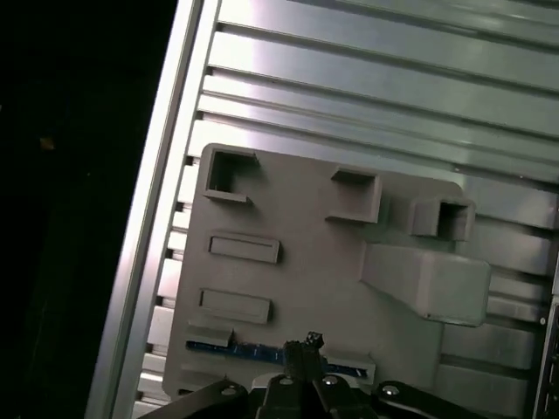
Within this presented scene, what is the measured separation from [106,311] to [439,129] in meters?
1.070

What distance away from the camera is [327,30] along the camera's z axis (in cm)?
29.4

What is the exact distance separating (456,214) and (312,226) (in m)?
0.109

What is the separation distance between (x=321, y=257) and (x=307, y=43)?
183 millimetres

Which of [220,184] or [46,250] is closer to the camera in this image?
[220,184]

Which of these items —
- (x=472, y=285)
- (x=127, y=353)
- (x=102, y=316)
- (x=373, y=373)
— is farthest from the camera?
(x=102, y=316)

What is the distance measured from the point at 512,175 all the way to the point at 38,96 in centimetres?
129.4

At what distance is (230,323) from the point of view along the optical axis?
0.276 meters

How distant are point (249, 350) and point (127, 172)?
95.2 centimetres

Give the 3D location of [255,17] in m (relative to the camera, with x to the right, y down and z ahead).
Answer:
(-0.020, -0.169, 0.295)

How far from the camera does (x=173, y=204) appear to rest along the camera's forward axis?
0.289 meters

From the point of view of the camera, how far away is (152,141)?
29.1 centimetres

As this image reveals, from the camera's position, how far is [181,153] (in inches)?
11.42

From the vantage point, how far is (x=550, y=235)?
289 mm

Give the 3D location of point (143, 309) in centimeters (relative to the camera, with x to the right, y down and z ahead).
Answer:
(-11.1, 7.9, 28.5)

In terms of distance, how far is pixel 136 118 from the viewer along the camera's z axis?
1.078 m

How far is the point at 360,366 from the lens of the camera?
0.253 m

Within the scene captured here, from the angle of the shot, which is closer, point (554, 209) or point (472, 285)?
point (472, 285)

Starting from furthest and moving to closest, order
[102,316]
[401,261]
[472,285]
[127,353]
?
[102,316] → [127,353] → [401,261] → [472,285]

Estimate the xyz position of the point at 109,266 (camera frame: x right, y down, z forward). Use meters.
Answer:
(-0.516, 0.161, 1.055)

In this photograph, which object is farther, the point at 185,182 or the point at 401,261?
the point at 185,182

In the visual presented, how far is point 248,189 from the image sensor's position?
0.282 meters

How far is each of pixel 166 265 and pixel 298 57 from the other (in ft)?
0.681
